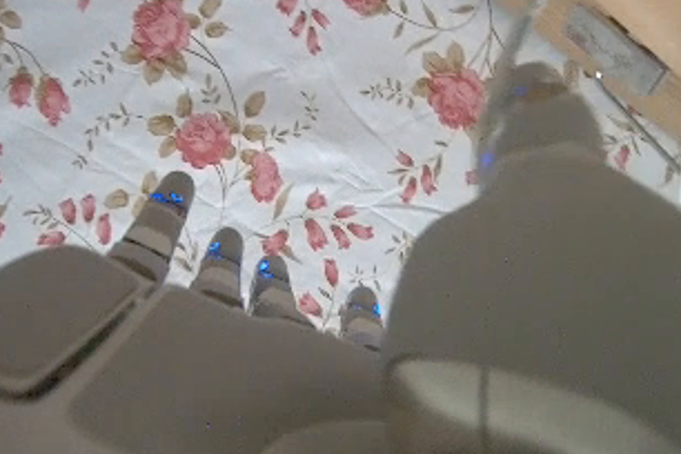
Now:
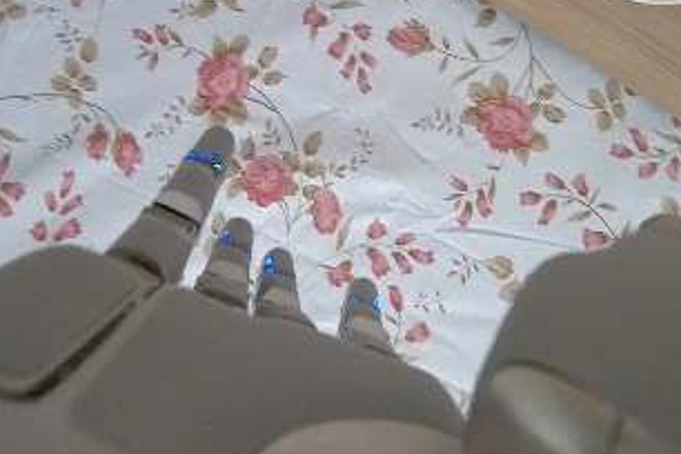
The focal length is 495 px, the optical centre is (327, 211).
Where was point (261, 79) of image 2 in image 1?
[203, 29]
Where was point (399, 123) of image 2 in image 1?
[347, 89]
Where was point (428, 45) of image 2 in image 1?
[384, 7]
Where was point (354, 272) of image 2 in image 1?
[290, 243]
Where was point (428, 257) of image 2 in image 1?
[367, 232]
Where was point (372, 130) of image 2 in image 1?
[319, 94]
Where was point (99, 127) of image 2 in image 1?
[22, 70]
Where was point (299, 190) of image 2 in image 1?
[237, 153]
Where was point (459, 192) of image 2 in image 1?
[404, 167]
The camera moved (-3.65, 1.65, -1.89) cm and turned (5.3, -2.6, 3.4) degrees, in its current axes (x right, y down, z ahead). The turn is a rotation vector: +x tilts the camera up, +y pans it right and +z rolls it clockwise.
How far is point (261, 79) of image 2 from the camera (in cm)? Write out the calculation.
Match in image 1: (203, 29)
Lens distortion: small, but non-square pixels can throw off triangulation
Depth by eye ≈ 50.0 cm
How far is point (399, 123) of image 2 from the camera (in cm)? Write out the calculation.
Match in image 1: (347, 89)
Lens distortion: small, but non-square pixels can throw off triangulation
Depth by eye ≈ 49.4 cm
